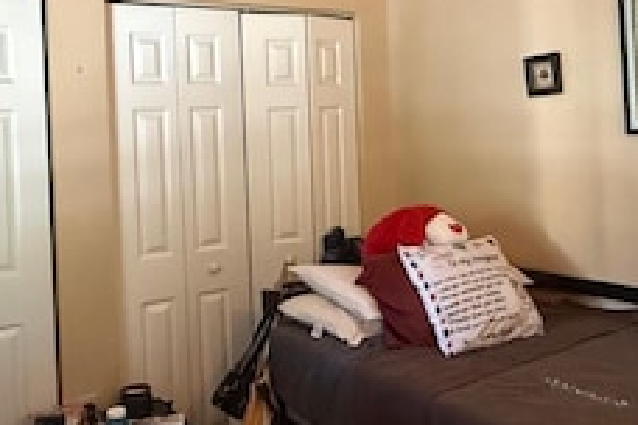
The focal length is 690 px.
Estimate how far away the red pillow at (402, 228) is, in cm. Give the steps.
Opposite edges: (364, 233), (441, 213)
Real size ≈ 29.1 cm
Size in pixels = √((441 - 364)² + (233 - 213)²) = 80 px
Distance = focal length · real size / size in pixels = 690 · 29.1 / 80 = 251.0 cm
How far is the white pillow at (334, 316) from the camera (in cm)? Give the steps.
Opposite edges: (284, 300), (371, 338)
Real size ≈ 32.4 cm
Size in pixels = √((371 - 284)² + (338 - 300)²) = 95 px
Distance = focal length · real size / size in pixels = 690 · 32.4 / 95 = 235.3 cm
